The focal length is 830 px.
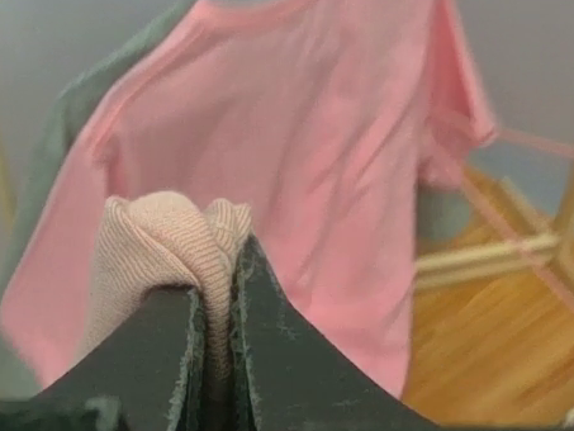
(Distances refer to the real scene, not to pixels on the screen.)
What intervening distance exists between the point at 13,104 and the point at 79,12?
0.115 meters

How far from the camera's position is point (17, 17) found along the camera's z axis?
750mm

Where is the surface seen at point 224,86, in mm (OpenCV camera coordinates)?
(-45, -92, 580)

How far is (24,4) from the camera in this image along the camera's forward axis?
0.745 meters

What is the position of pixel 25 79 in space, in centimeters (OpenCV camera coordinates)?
(-26.2, -13.6, 79.8)

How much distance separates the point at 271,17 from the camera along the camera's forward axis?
58.8 centimetres

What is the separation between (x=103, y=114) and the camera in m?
0.505

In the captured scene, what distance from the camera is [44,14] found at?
2.516ft

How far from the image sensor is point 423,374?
2.802ft

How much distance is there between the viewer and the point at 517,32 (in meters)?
1.024

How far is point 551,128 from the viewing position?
3.446ft

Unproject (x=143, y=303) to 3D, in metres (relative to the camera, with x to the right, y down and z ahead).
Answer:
(-0.019, 0.011, 0.108)

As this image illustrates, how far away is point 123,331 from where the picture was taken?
9.6 centimetres

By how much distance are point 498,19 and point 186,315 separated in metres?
1.012
